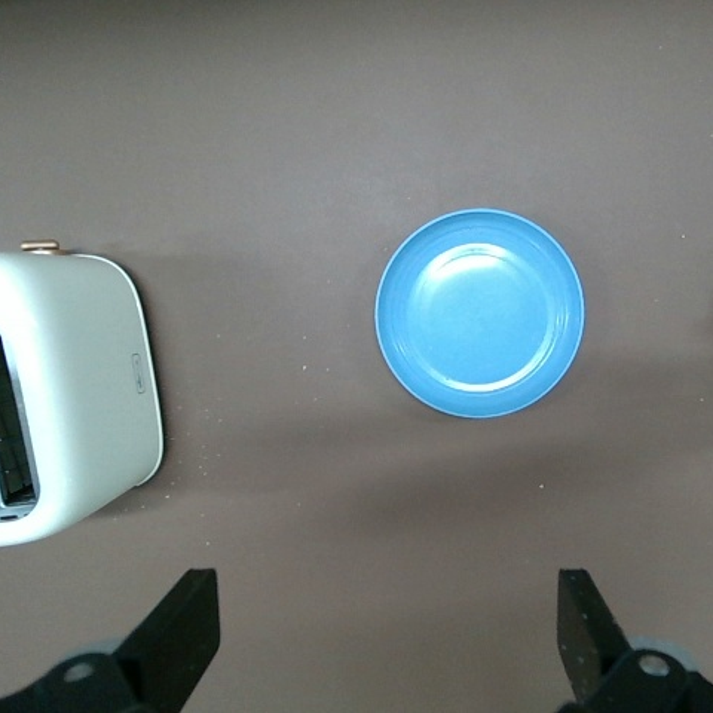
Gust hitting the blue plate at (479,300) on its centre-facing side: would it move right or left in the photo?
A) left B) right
B)
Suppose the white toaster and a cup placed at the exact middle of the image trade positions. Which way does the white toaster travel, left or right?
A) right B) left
A)
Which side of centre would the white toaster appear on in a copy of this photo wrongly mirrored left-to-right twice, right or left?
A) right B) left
B)
